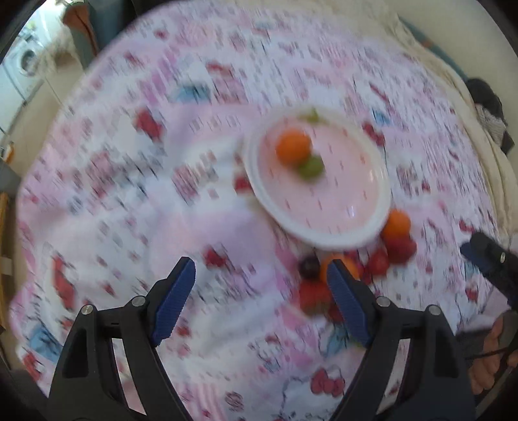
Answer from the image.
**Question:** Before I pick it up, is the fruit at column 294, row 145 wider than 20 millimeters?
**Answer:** Yes.

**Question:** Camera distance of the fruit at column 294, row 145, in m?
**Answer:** Around 0.207 meters.

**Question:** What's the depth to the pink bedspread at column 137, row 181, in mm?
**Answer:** It's about 187 millimeters away.

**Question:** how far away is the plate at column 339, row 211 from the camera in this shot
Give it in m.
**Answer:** Roughly 0.233 meters.

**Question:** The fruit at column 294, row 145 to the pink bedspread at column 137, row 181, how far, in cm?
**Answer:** Around 17.6 centimeters, point to point.

